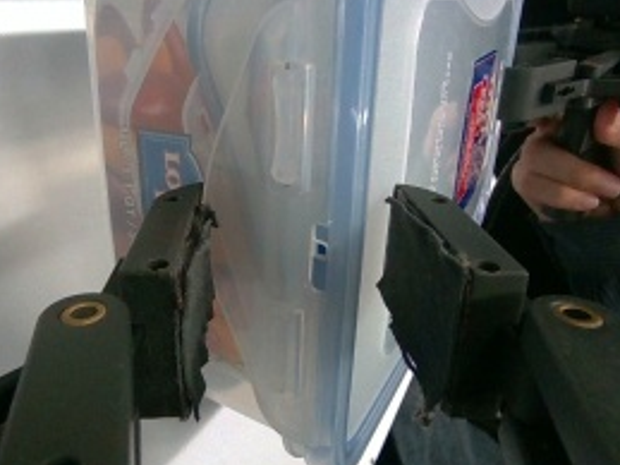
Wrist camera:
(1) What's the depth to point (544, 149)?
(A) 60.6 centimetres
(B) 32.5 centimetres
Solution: (B)
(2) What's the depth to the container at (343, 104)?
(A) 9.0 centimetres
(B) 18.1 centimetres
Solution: (A)
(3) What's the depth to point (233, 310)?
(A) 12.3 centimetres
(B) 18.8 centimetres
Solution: (A)
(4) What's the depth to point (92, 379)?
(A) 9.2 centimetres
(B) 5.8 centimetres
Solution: (B)
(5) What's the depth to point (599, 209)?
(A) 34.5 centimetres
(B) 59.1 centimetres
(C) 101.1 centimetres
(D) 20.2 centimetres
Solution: (A)
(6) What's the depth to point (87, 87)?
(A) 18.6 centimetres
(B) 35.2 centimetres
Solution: (A)
